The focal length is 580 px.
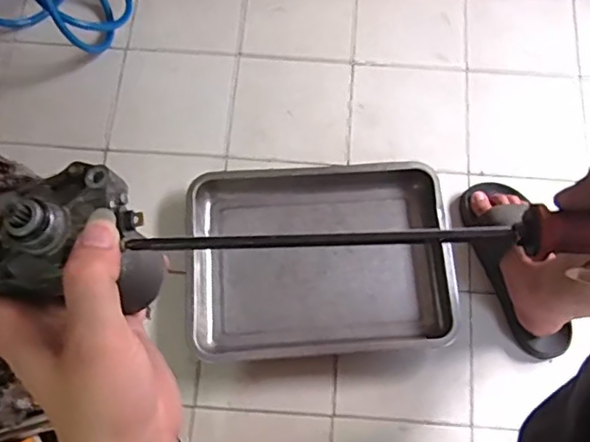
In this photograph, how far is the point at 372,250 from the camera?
885 mm

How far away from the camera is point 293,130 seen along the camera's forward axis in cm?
97.3

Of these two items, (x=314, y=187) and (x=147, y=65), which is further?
(x=147, y=65)

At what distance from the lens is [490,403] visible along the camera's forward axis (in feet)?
2.61

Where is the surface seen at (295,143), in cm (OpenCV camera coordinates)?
(0.3, -12.5, 96.1)

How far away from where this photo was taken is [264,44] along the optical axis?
102.3 cm

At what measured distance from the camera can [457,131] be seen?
3.139ft

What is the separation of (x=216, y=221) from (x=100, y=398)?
67.1 centimetres

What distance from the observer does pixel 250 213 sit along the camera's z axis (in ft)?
3.00

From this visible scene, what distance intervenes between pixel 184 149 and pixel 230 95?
12.6 centimetres

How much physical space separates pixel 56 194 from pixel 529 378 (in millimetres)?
732

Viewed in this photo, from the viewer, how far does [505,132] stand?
0.96m

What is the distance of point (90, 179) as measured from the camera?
0.927 feet

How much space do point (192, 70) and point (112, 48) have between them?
14.5 centimetres

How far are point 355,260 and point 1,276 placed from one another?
2.149ft

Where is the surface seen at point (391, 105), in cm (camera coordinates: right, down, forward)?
(16.4, -19.0, 97.0)

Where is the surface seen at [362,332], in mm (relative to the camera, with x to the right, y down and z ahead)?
(103, 170, 849)

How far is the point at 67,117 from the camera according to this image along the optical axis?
0.98 m

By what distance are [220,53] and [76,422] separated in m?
0.86
